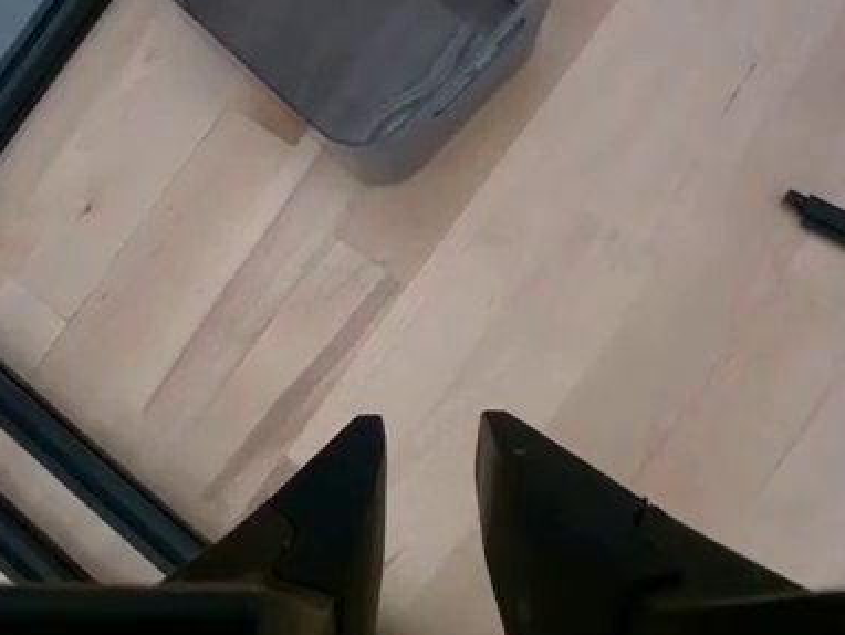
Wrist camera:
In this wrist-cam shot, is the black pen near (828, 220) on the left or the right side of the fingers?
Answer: right
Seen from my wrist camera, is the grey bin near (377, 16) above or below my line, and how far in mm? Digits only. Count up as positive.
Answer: 82
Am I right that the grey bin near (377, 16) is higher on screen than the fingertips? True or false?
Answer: true
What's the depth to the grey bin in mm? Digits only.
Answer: 379
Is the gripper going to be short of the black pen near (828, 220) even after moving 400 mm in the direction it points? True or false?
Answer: false
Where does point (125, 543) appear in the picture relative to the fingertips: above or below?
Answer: below
